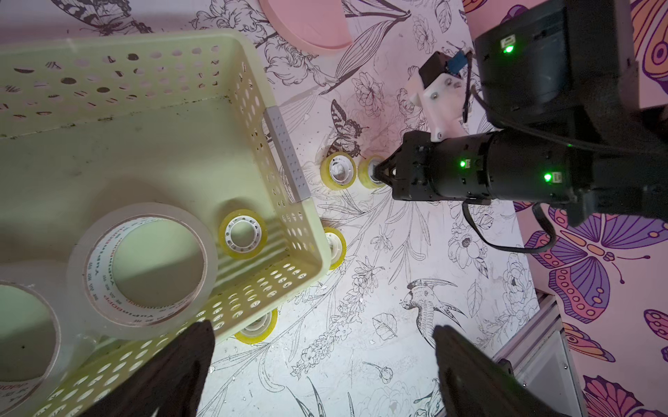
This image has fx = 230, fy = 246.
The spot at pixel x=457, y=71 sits 233 mm from the camera.
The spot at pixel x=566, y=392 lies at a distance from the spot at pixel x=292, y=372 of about 609 mm.
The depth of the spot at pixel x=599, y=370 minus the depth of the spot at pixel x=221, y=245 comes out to 229 mm.
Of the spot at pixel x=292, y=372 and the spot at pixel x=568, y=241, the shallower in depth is the spot at pixel x=292, y=372.
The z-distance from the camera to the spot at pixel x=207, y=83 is 232 mm.
